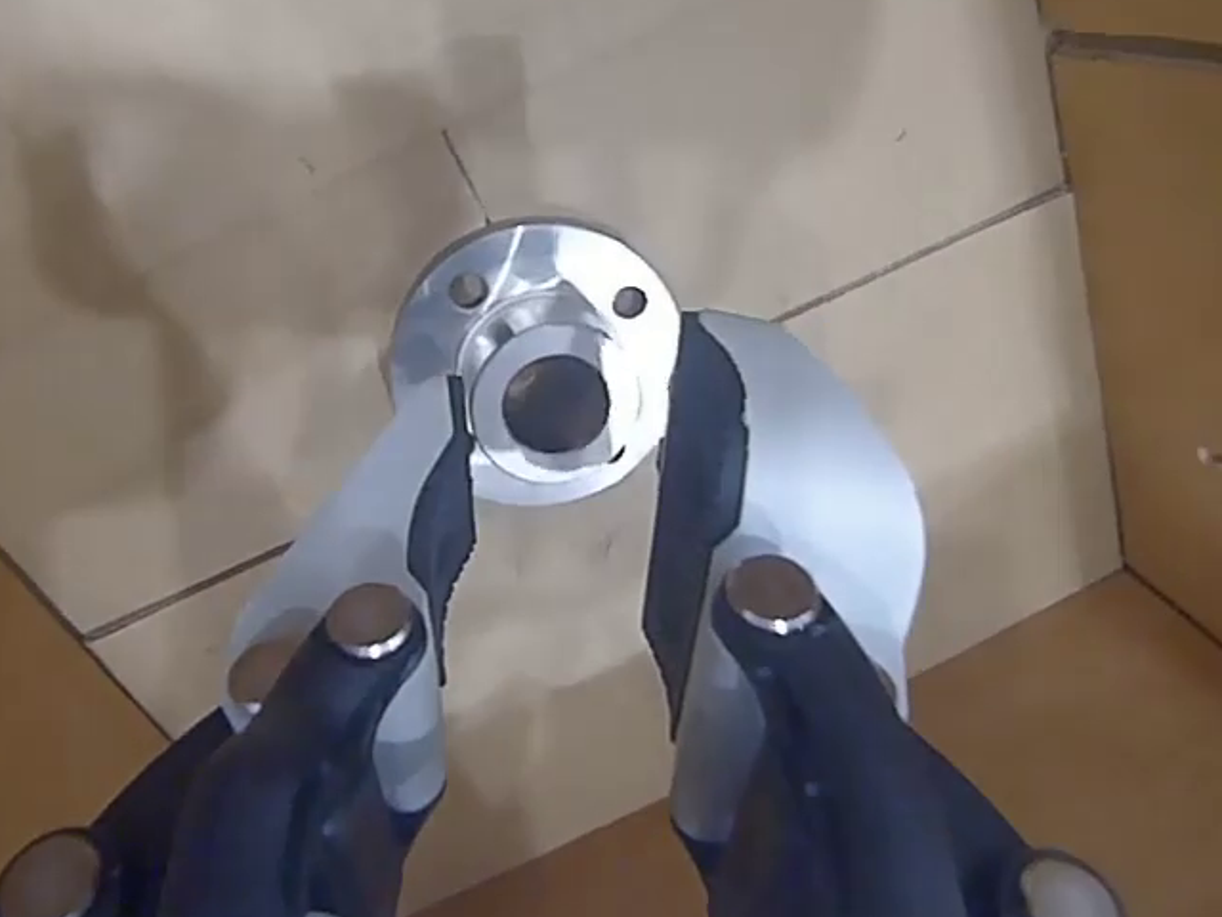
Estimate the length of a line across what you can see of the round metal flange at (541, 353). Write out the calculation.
True size ≈ 3.8 cm
Opposite edges: (453, 245), (634, 467)
Size in the image = sqrt((634 - 453)^2 + (467 - 245)^2) = 286 px
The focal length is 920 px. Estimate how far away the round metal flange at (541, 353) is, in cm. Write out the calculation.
Depth = focal length * true size / size in the image = 920 * 3.8 / 286 = 12.2 cm
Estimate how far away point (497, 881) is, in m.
0.235
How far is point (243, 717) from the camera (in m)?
0.080
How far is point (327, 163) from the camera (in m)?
0.153
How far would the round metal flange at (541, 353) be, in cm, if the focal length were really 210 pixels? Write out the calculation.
Depth = focal length * true size / size in the image = 210 * 3.8 / 286 = 2.8 cm
